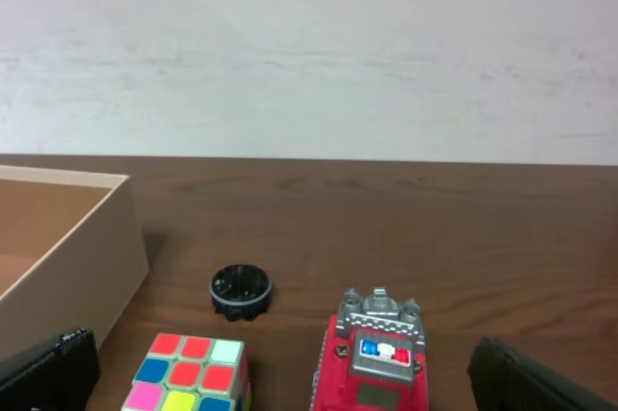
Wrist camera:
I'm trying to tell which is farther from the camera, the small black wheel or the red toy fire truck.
the small black wheel
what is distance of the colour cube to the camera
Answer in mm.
210 millimeters
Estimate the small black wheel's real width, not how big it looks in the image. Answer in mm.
51 millimeters
